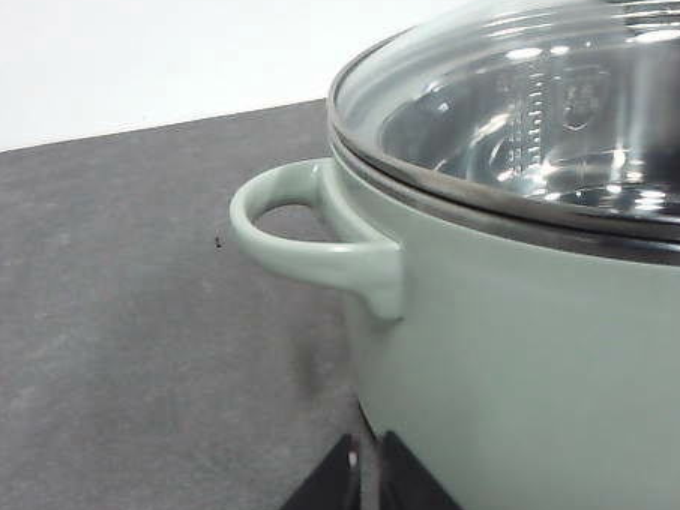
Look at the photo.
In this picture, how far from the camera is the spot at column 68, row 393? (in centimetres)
~35.4 cm
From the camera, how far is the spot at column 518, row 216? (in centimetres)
~15.2 cm
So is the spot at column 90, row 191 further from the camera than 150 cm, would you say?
No
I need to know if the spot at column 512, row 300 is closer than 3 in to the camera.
No
